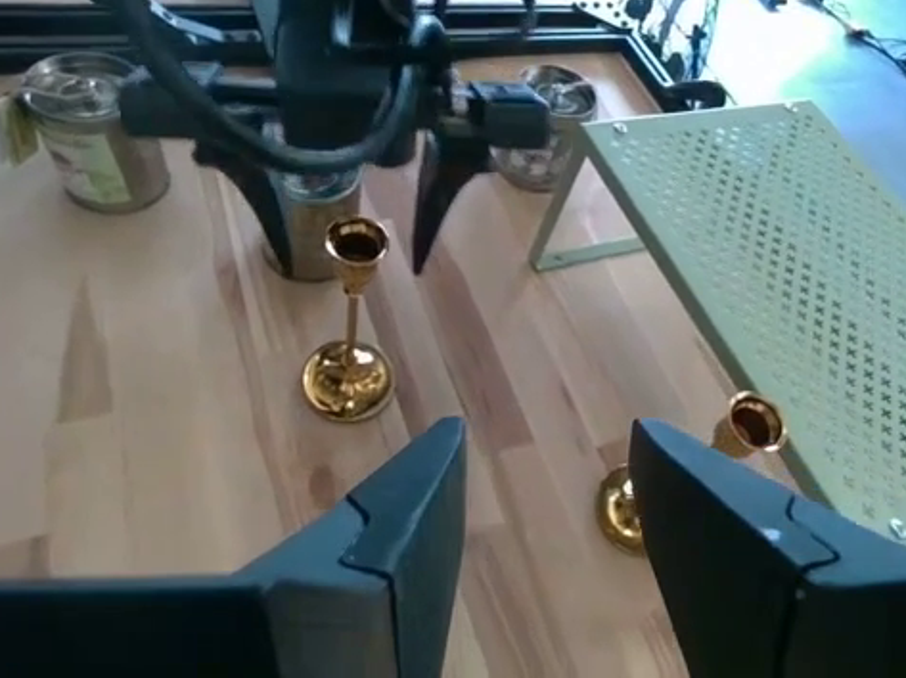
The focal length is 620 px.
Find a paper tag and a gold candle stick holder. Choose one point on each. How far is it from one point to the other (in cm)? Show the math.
Paper tag: pixel (14, 125), depth ≈ 42.3 cm
Gold candle stick holder: pixel (345, 374), depth ≈ 43.9 cm
Gap in the image plane ≈ 28.4 cm
Depth gap = 43.9 − 42.3 = 1.6 cm
Total distance = √(gap in the image plane² + depth gap²) = √(28.4² + 1.6²) = 28.4 cm
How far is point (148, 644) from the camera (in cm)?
3.5
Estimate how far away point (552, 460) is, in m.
0.46
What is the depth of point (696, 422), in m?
0.51
